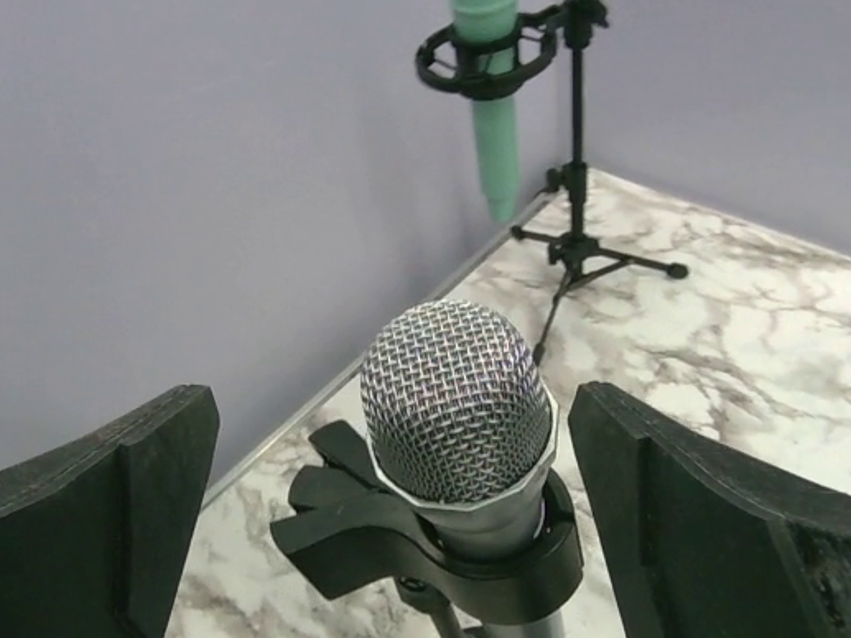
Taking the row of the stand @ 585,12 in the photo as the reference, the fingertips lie below it.
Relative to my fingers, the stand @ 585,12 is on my right.
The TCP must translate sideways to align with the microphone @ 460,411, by 15 millimeters right.
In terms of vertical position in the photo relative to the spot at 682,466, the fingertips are further up.
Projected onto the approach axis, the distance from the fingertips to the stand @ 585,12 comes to 382 millimeters.
